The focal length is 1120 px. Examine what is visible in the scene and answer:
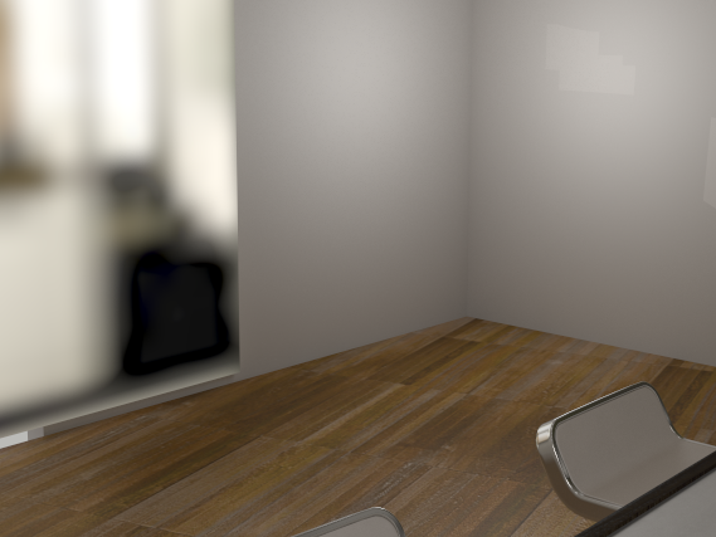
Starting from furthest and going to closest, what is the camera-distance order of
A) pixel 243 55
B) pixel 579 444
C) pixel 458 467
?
pixel 243 55
pixel 458 467
pixel 579 444

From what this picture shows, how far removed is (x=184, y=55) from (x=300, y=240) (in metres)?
1.10

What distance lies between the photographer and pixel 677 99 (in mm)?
5317

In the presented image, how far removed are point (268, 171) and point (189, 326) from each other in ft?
2.63

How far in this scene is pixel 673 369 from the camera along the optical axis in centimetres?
535

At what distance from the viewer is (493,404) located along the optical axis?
485 centimetres

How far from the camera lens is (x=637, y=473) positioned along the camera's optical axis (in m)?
2.07

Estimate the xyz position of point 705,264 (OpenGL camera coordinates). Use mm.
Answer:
(1701, 17, -5341)

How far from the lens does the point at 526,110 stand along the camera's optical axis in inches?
234

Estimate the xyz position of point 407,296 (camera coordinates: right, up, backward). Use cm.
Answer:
(27, -15, -602)

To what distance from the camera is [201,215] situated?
16.1 ft

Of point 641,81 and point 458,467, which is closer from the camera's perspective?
point 458,467

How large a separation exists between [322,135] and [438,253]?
1.13 m

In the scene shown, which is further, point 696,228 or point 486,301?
point 486,301

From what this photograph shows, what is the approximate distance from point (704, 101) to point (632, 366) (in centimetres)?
134

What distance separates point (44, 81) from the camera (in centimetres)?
429

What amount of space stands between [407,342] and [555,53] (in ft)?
5.61

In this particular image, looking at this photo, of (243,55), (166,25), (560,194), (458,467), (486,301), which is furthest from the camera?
(486,301)

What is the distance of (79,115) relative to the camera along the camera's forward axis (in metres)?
4.42

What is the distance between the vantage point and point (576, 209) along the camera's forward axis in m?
5.81

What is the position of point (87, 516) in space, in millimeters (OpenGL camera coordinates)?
(-873, -805, -3766)

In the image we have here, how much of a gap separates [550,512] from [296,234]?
2136mm

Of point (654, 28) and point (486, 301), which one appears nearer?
point (654, 28)
